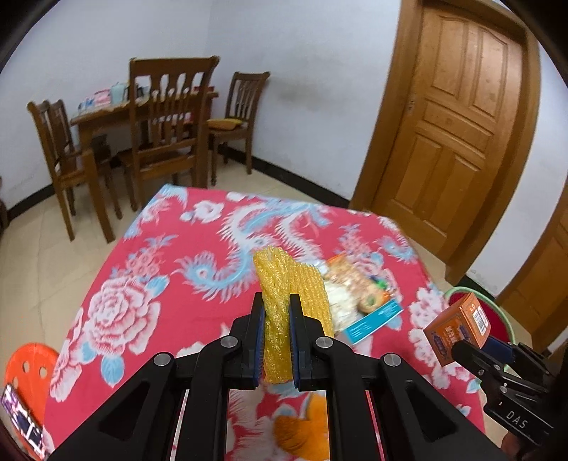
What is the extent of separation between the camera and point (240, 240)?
345 millimetres

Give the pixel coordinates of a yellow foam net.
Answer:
(288, 284)

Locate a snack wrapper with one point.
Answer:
(359, 294)

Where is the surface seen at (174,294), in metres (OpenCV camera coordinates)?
(-0.130, 0.065, 0.247)

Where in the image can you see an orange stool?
[30, 369]

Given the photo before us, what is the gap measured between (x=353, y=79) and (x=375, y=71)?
161 mm

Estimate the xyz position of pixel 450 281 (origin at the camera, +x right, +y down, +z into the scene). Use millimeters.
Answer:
(1175, 267, 1149)

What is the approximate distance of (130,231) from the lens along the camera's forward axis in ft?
1.034

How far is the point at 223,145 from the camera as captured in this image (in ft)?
6.419

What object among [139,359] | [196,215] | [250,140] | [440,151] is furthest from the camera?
[250,140]

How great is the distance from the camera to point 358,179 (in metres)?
1.380

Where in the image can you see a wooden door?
[458, 120]

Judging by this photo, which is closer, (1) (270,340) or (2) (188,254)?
(1) (270,340)

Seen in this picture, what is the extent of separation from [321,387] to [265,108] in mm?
1915

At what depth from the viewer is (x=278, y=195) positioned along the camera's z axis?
64.22 inches

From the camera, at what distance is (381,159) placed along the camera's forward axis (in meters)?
1.263

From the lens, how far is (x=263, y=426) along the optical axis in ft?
0.494

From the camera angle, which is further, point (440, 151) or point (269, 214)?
point (440, 151)

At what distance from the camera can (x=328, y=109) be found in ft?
4.166

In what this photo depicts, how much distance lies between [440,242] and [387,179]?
62.9 cm
